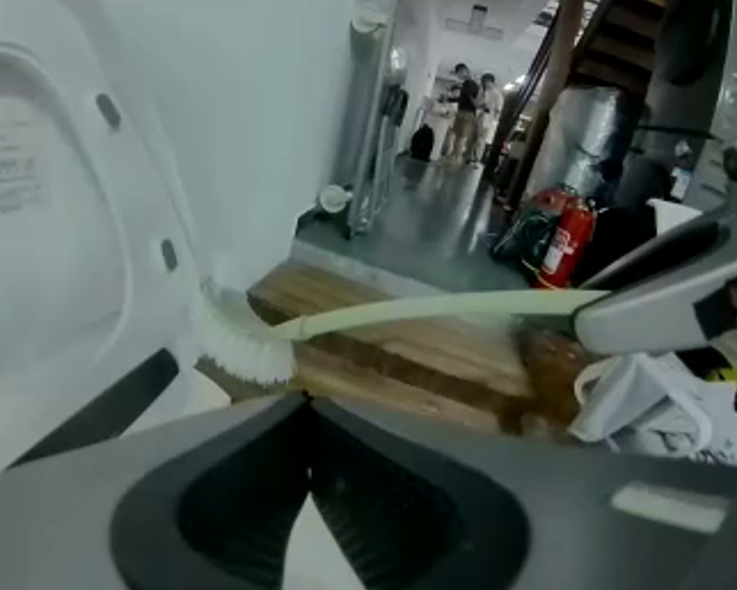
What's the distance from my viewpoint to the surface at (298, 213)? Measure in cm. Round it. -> It's roughly 138cm from the lens.
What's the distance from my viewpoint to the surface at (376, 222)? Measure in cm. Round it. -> It's roughly 185cm from the lens.
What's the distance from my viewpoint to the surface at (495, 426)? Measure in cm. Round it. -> It's roughly 112cm from the lens.
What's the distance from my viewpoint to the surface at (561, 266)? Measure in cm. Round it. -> It's roughly 150cm from the lens.
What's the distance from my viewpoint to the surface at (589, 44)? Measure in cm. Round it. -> It's roughly 210cm from the lens.
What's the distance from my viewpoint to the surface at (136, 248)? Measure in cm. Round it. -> It's roughly 32cm from the lens.
